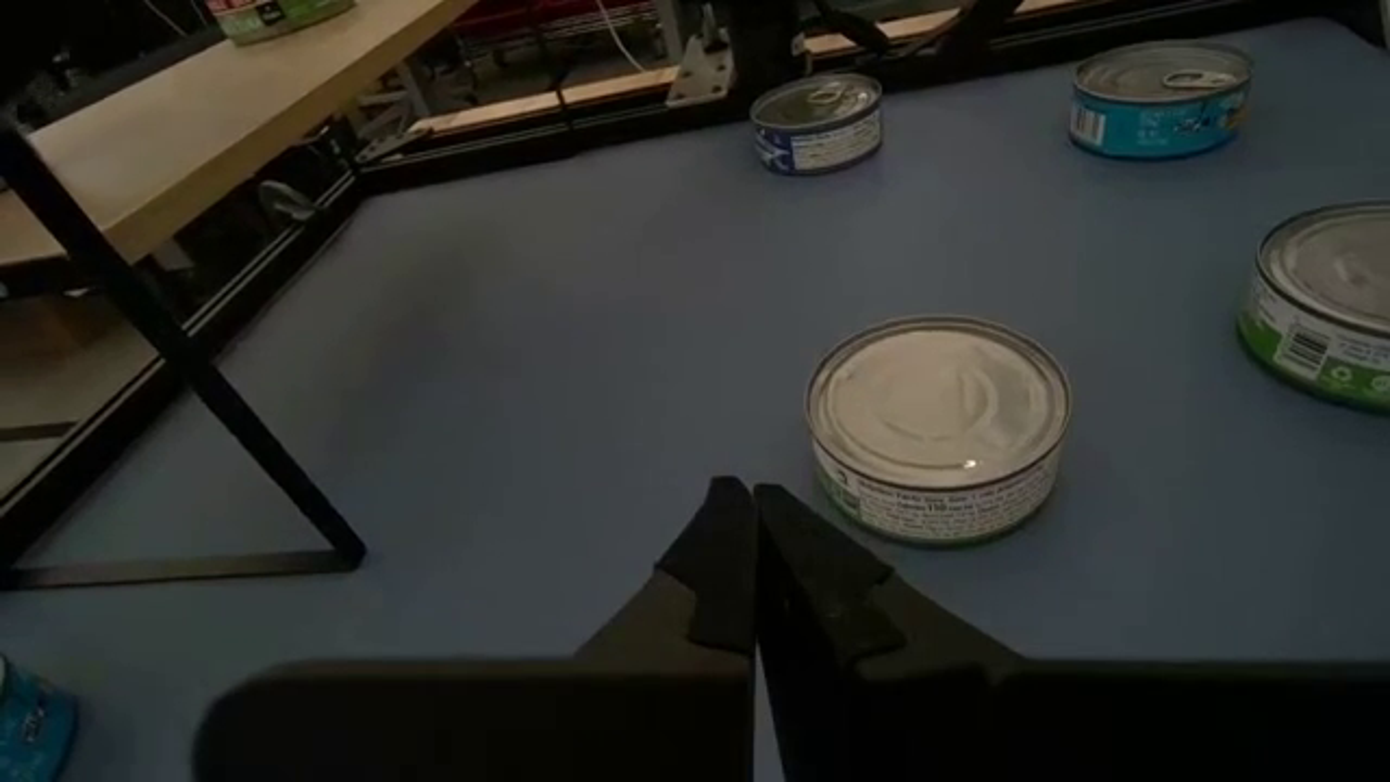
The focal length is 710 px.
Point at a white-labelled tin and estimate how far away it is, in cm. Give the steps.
Pixel: (939, 394)
Edge pixels: (811, 431), (1065, 431)
Span in the image = 1065 − 811 = 254 px
Real span ≈ 7.8 cm
Depth = focal length × real span / span in the image = 710 × 7.8 / 254 = 21.8 cm
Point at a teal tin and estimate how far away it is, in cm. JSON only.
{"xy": [35, 704], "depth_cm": 24.2}
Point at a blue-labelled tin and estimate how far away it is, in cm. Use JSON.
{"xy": [1160, 94], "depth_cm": 36.3}
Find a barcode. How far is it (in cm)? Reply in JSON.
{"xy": [1089, 120], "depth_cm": 38.6}
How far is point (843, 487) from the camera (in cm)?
23.4
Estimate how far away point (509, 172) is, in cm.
58.0
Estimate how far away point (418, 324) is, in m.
0.421
